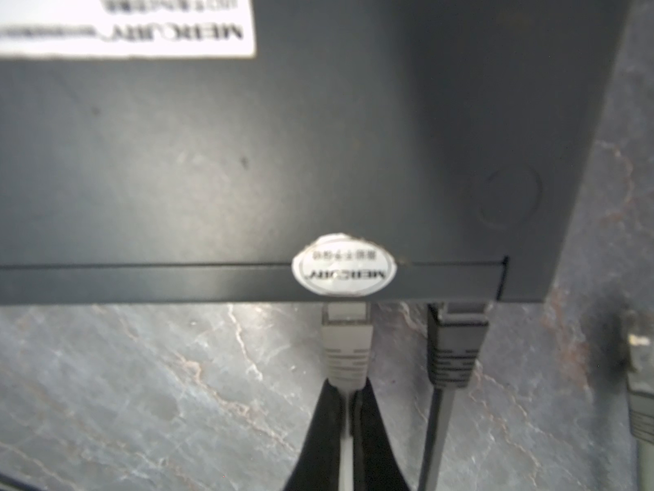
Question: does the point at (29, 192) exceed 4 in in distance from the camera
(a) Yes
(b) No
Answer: b

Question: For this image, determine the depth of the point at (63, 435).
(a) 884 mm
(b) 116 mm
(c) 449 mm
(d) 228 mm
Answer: b

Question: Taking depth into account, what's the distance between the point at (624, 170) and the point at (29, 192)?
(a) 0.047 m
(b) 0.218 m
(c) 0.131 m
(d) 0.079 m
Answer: c

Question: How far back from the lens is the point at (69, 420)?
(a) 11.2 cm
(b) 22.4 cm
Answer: a

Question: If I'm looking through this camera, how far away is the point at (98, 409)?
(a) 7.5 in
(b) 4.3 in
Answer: b

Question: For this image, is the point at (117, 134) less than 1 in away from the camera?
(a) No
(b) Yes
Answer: a

